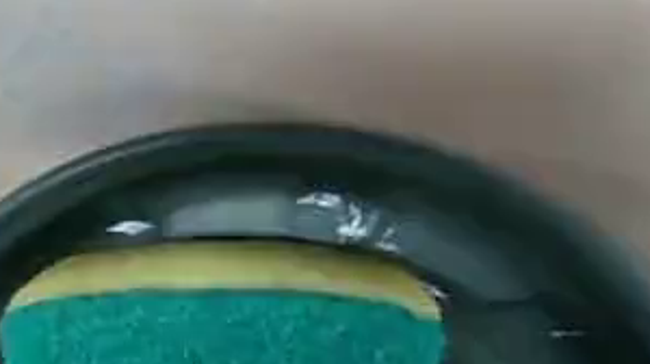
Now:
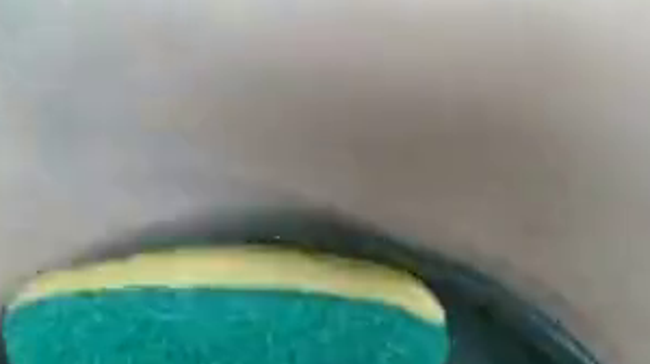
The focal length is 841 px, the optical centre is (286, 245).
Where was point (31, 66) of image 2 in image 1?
out of view
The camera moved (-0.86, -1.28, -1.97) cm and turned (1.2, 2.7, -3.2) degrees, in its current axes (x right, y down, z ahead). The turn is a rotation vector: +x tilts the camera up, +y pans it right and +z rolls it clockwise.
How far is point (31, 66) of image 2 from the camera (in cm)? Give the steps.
Same point in image 1: out of view, so can't triangulate
Estimated depth ≈ 17.0 cm
